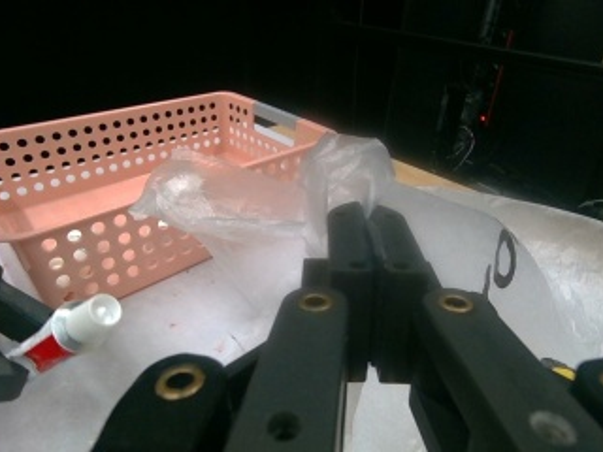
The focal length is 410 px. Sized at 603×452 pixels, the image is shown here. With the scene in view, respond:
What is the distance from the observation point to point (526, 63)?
93.3 centimetres

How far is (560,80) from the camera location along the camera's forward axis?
5.130 feet

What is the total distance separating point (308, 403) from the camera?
0.164ft

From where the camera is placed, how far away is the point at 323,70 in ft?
4.788

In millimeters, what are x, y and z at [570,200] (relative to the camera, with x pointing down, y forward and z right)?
(-104, 1595, 1097)

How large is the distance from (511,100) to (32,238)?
1990mm

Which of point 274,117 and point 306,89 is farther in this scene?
point 306,89

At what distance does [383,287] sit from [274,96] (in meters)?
1.653

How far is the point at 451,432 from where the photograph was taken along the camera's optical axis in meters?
0.064

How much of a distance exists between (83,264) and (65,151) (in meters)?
0.213

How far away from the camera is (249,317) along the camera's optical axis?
0.308m

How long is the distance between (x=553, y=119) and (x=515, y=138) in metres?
0.200

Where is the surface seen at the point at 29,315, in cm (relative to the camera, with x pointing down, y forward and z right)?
(4.1, 19.4, -12.3)

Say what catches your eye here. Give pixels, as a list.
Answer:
- film (242, 198)

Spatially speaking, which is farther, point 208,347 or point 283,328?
point 208,347

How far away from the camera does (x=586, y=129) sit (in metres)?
1.482

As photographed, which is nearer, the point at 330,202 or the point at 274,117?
the point at 330,202

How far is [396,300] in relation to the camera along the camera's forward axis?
0.077 m
